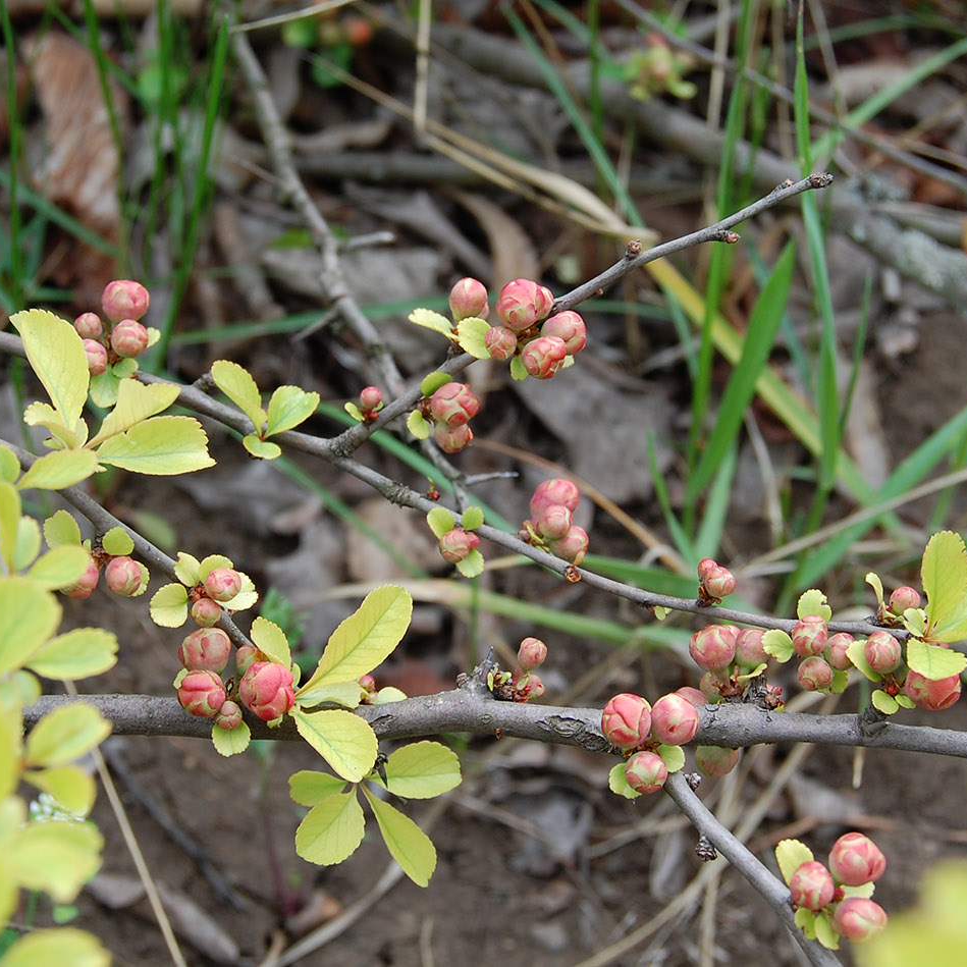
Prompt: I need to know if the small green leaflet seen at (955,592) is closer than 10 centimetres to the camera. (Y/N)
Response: N

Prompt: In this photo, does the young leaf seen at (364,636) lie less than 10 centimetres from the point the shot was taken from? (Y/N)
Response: N

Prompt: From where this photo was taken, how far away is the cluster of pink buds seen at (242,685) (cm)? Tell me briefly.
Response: 26.2 centimetres or so.

